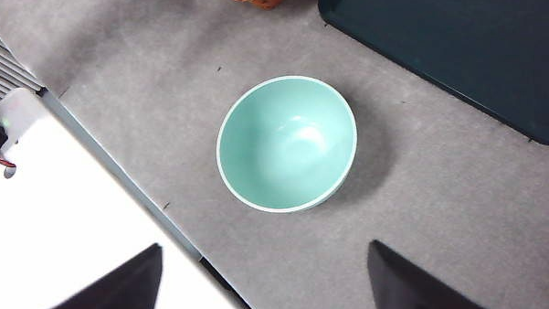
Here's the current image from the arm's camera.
Would turning the camera to the right make the dark tray at pixel (454, 8) drift toward the edge of the frame? -> no
Looking at this photo's reflection in a mirror, which side of the picture is the dark tray at pixel (454, 8) on, right or left? -> left
